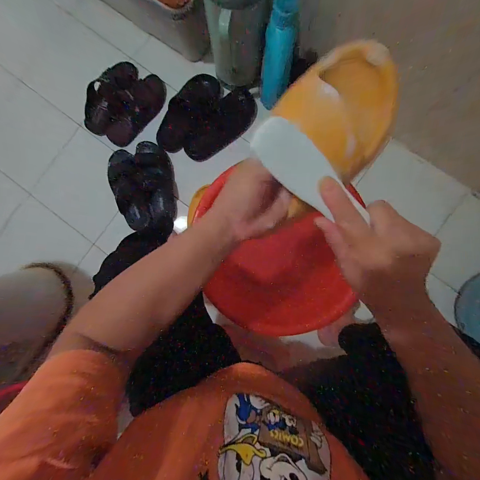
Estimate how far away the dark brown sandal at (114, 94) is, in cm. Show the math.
Edge pixels: (136, 68), (84, 126)
True size ≈ 27.1 cm
Size in the image = √((136 - 84)² + (126 - 68)²) = 78 px
Focal length ≈ 220 px
Depth = focal length · true size / size in the image = 220 · 27.1 / 78 = 76.4 cm
